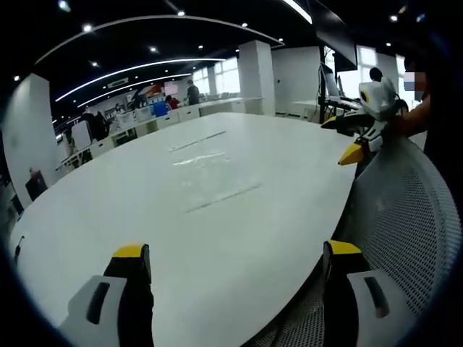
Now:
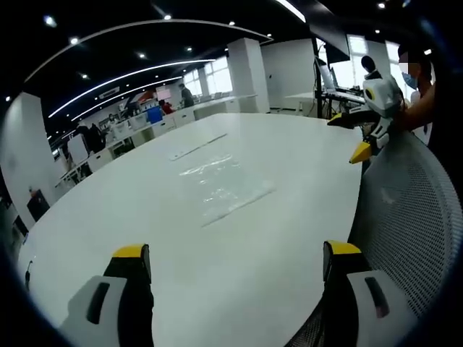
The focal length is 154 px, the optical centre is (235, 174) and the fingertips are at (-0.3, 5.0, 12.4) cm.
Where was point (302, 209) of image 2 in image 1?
[286, 205]
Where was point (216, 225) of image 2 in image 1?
[199, 213]
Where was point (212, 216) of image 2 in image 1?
[196, 204]
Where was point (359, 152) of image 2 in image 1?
[348, 153]
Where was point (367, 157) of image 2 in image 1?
[358, 159]
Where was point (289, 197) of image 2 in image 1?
[274, 193]
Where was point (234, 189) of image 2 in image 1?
[222, 182]
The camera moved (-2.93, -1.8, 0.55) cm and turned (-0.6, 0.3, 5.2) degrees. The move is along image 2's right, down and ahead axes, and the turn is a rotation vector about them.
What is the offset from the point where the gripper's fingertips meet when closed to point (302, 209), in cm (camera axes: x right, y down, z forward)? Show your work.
In image 1: (286, 205)
Lens distortion: too large to triangulate
Depth ≈ 25.7 cm
Right of the camera ≈ 12.2 cm
Down from the camera ≈ 6.4 cm
From the fingertips = (right, down, depth) - fingertips = (12.2, 6.4, 25.7) - (-0.3, 5.0, 12.4) = (12.5, 1.4, 13.3) cm
Is that point where the fingertips would close? no
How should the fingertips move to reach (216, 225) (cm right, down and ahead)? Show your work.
In image 1: (199, 213)
Lens distortion: too large to triangulate
Depth ≈ 26.4 cm
Right of the camera ≈ -3.4 cm
Down from the camera ≈ 9.2 cm
From the fingertips = (right, down, depth) - fingertips = (-3.4, 9.2, 26.4) - (-0.3, 5.0, 12.4) = (-3.1, 4.2, 14.0) cm
Is that point where the fingertips would close? no
